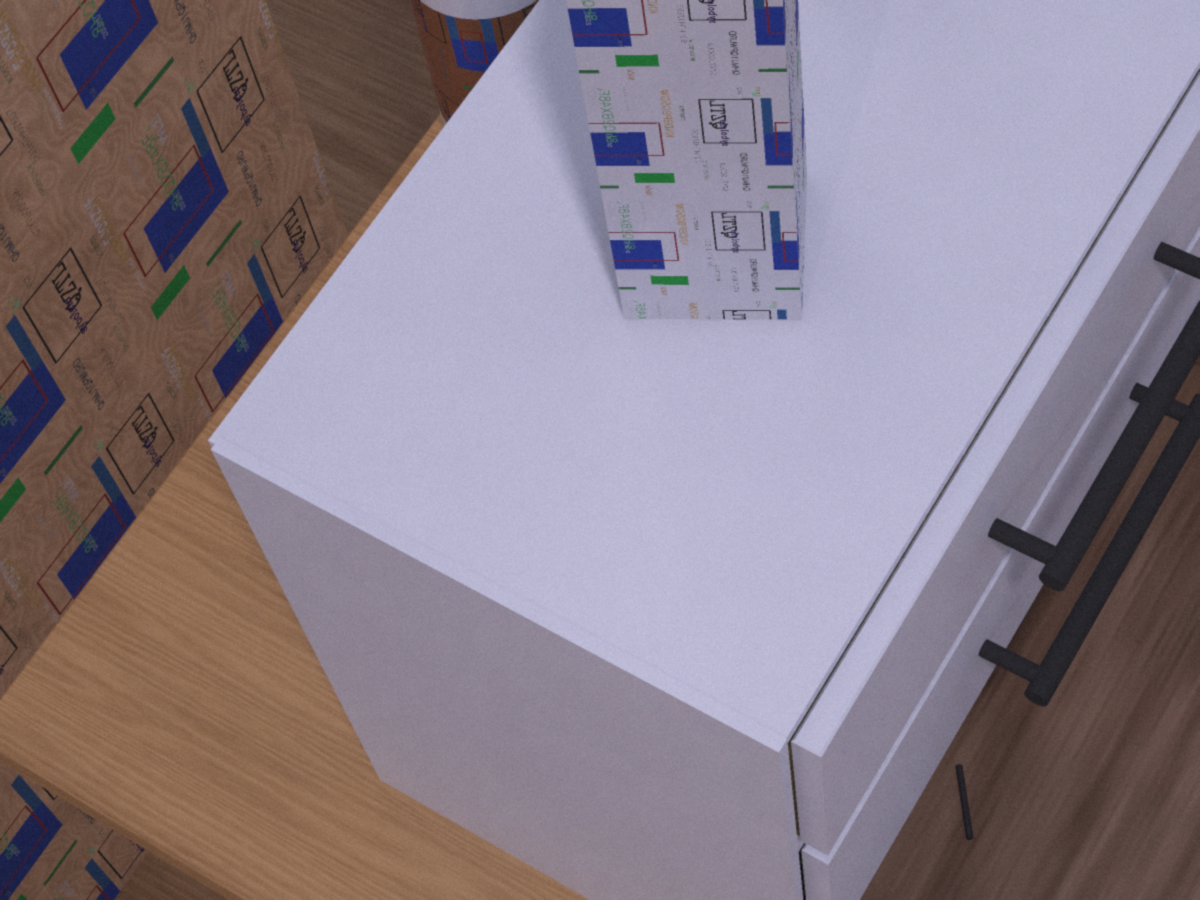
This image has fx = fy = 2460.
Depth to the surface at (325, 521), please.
36.1 inches
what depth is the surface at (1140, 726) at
47.0 inches
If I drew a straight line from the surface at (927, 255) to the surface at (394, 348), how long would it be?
8.1 inches
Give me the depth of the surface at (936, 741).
41.1 inches
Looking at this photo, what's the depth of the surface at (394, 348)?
36.9 inches
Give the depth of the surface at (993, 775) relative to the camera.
46.8 inches
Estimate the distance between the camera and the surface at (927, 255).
36.7 inches
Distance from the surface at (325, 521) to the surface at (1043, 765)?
17.1 inches
